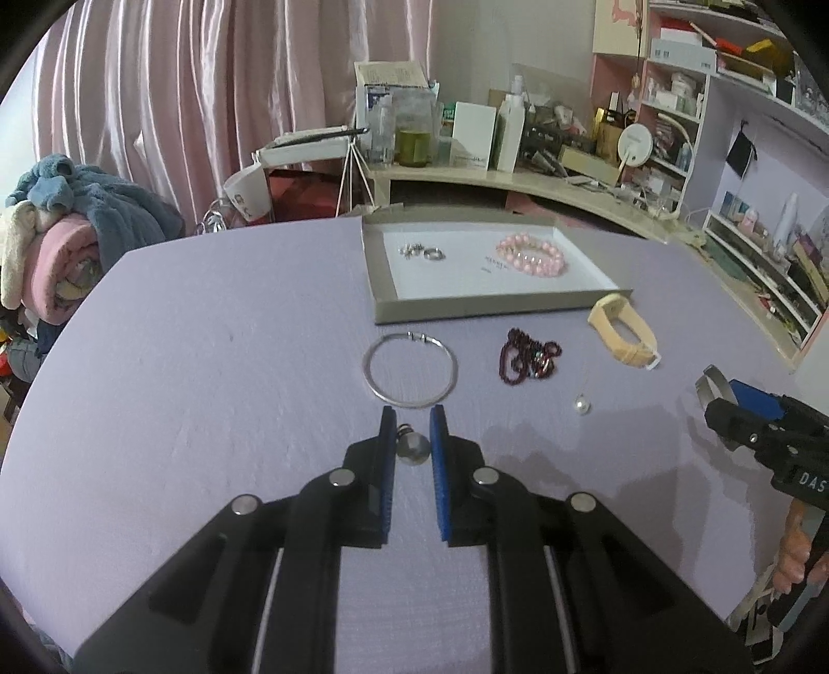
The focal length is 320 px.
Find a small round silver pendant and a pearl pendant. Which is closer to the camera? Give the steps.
Small round silver pendant: pixel (413, 447), depth ~ 11.6 cm
Pearl pendant: pixel (582, 403), depth ~ 21.4 cm
Comparison: 11.6 < 21.4
Closer: small round silver pendant
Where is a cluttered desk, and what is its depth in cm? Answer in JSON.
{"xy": [518, 179], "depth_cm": 75.0}
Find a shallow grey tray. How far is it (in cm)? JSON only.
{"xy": [467, 311], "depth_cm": 27.8}
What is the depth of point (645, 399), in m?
0.224
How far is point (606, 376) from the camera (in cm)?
24.3
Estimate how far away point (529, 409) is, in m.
0.218
